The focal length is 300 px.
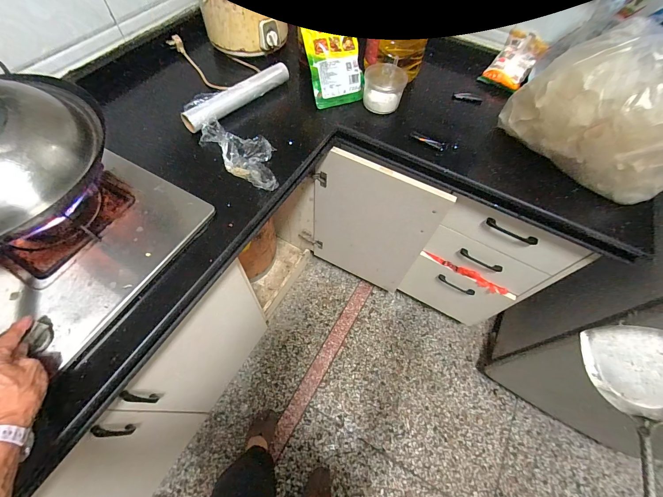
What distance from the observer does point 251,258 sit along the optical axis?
108.6 centimetres

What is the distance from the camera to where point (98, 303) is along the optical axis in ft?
1.563

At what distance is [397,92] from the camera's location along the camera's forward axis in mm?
727

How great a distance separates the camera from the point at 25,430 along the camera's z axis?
1.115ft

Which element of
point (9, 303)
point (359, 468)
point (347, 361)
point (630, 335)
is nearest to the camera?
point (630, 335)

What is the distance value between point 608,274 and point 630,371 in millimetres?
559

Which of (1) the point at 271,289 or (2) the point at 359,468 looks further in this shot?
(1) the point at 271,289

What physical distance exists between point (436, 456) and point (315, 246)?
906 mm

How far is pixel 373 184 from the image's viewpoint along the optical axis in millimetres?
830

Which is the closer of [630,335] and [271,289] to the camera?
[630,335]

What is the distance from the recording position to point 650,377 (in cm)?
32.5

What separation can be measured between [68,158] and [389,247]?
847mm

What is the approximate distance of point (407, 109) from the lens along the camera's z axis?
0.787 meters

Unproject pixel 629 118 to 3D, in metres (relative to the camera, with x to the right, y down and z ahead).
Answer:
(0.509, -0.221, 0.506)

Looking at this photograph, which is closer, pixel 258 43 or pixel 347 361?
pixel 258 43

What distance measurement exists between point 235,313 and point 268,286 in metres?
0.467

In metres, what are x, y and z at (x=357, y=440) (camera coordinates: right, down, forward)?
(0.097, 0.704, 1.089)

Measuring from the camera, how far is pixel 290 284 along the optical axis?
1.363m

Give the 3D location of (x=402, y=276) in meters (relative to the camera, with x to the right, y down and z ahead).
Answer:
(0.269, 0.105, 1.125)

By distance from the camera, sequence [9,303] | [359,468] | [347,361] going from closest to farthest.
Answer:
[9,303], [359,468], [347,361]

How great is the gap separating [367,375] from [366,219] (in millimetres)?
654

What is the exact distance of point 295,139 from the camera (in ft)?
2.286

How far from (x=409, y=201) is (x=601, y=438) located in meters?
1.149
